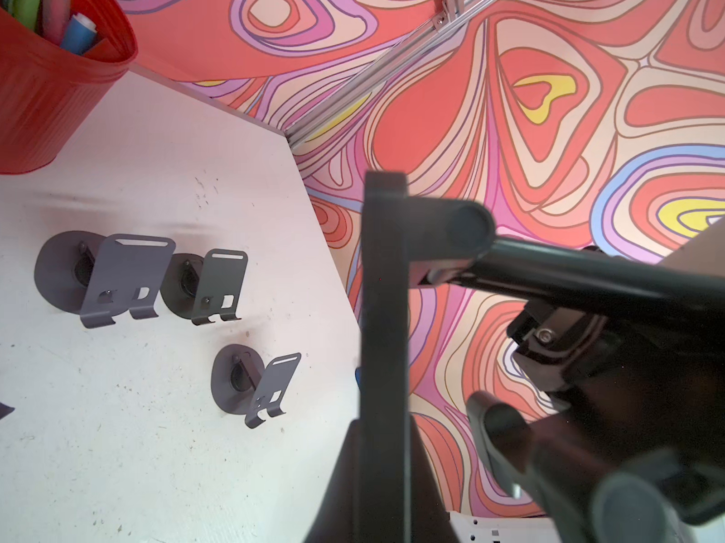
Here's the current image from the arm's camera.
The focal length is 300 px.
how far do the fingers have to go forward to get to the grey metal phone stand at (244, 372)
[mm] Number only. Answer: 237
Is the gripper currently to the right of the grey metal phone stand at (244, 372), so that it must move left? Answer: Yep.
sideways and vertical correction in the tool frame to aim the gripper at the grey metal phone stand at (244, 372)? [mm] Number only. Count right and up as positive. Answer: (-163, -209)
